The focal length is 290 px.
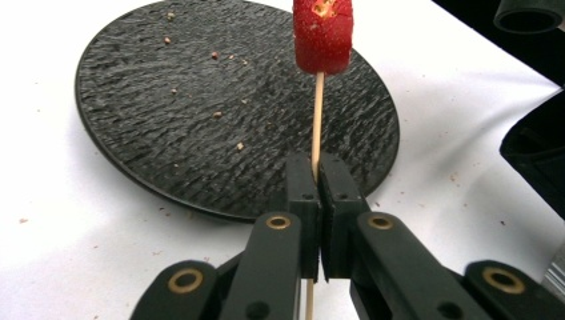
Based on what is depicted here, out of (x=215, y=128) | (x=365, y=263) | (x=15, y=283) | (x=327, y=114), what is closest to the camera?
(x=365, y=263)

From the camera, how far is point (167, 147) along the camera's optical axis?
0.153 m

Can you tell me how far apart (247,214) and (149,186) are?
4.6 centimetres

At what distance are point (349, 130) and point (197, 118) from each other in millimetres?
102

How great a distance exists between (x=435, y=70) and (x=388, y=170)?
0.205m

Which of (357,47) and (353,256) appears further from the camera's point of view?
(357,47)

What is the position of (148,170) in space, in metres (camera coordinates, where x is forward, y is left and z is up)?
(0.137, 0.064, -0.005)

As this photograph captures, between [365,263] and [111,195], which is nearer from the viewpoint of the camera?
[365,263]

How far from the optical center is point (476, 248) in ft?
0.610

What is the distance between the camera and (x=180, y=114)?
0.572ft

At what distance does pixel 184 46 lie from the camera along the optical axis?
8.30 inches

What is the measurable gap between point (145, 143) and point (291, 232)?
0.112 m

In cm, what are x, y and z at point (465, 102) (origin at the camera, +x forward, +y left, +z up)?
(29.3, -18.6, 5.9)

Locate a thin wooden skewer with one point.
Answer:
[319, 114]

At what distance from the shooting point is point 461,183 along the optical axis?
0.721 feet

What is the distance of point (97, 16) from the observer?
0.226 metres

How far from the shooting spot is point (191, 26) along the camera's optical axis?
223mm

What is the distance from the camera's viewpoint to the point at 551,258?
7.77 inches
